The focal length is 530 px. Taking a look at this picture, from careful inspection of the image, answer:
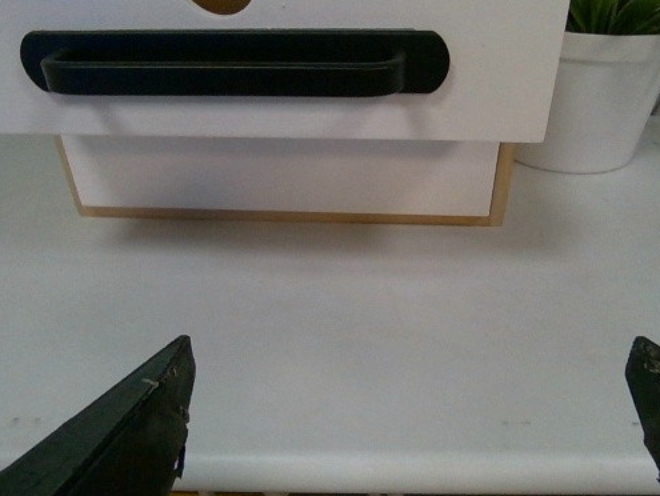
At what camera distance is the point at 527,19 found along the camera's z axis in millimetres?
232

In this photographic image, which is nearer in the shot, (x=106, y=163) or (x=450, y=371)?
(x=450, y=371)

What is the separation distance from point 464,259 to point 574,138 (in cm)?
18.8

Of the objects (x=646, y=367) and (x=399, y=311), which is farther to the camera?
(x=399, y=311)

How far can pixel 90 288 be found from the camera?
1.208ft

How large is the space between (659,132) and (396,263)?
1.367 ft

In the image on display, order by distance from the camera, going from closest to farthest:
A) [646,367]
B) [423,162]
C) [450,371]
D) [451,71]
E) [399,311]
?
[646,367] → [451,71] → [450,371] → [399,311] → [423,162]

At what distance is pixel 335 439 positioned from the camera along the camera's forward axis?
0.260 meters

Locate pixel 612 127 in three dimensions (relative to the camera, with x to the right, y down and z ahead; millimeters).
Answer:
(257, -110, 464)

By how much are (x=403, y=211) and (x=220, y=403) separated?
0.208 meters

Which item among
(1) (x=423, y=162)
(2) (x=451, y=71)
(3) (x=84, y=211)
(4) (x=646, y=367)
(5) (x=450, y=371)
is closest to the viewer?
(4) (x=646, y=367)

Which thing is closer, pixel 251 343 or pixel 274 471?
pixel 274 471

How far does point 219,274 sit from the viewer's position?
0.377 m

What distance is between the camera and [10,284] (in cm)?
37.6

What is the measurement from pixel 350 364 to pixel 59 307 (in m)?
0.196

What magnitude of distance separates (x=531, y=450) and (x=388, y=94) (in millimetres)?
179

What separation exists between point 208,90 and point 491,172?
233 millimetres

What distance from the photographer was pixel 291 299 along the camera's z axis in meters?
0.352

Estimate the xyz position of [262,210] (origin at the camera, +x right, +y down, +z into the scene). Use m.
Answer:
(-0.054, -0.031, 0.427)

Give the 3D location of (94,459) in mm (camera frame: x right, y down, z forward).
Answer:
(-30, 27, 71)

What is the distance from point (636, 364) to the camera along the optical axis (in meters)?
0.095

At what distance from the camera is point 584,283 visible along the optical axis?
0.356 meters

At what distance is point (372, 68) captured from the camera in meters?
0.225
